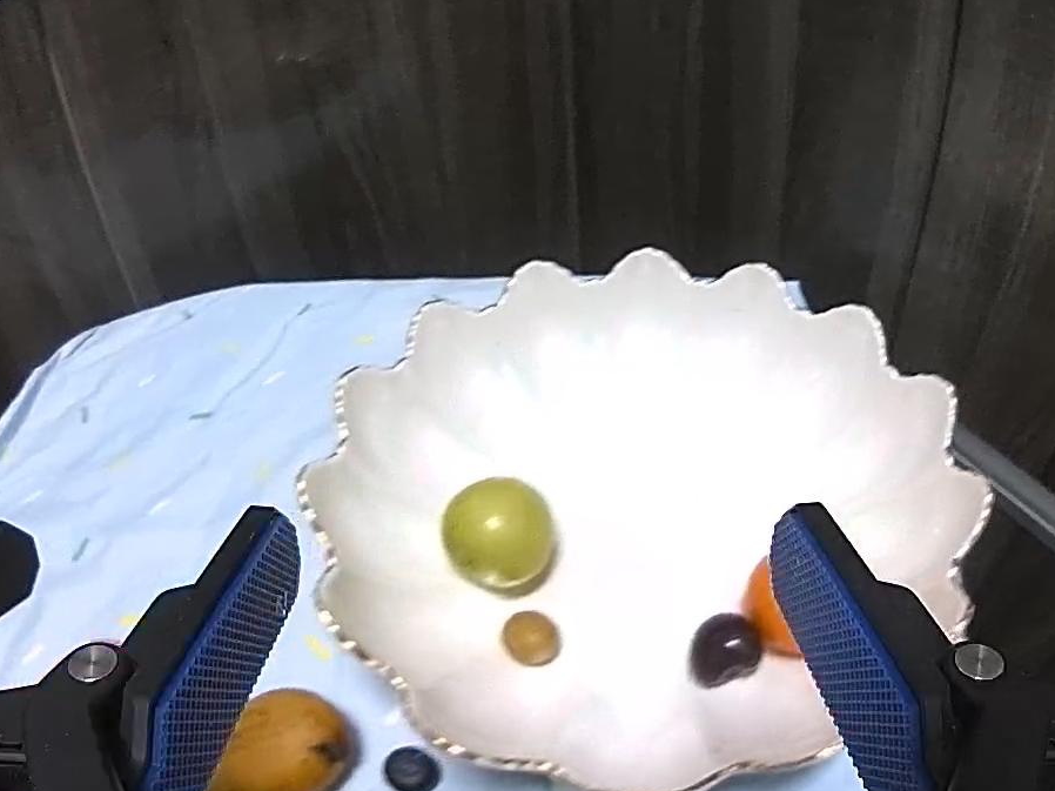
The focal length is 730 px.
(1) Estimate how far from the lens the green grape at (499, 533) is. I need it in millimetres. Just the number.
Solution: 282
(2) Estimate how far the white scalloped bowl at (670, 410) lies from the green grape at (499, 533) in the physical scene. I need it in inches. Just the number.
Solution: 5.3
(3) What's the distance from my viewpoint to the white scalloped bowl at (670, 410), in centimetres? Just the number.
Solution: 38.0
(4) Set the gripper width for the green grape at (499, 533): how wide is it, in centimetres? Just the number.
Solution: 4.6
